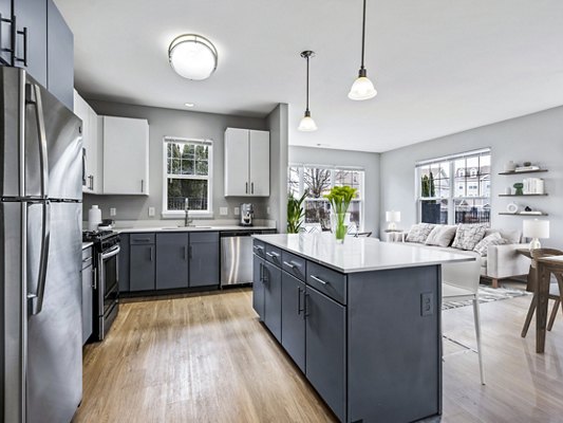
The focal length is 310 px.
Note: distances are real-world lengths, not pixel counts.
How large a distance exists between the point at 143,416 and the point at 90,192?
9.82ft

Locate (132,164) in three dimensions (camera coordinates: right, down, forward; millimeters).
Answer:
(-2005, -634, 4265)

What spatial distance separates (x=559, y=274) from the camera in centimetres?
238

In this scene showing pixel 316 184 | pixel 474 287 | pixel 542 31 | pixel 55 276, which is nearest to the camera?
pixel 55 276

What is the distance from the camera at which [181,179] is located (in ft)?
15.7

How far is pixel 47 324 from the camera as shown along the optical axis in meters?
1.38

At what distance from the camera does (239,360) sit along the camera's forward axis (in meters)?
2.38

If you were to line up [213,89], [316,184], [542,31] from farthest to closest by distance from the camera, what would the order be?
[316,184], [213,89], [542,31]

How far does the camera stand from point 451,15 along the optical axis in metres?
2.34

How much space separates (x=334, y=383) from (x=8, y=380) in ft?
4.53

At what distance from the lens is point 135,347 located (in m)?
2.64

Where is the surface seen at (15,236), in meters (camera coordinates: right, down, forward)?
(-0.98, 0.09, 1.18)

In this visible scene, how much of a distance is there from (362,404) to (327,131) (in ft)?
16.7

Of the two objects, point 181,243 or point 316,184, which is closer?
point 181,243

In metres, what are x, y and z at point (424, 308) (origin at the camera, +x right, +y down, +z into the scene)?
(0.77, 0.52, 1.65)

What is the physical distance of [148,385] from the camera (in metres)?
2.06

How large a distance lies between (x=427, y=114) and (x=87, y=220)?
5.10 metres

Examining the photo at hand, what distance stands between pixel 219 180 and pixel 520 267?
15.5ft

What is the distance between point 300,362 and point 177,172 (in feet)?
11.7

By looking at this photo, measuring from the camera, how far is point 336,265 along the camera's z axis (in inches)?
60.7

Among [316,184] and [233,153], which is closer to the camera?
[233,153]

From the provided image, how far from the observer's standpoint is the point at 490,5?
2.22 meters

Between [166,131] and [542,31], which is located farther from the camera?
[166,131]
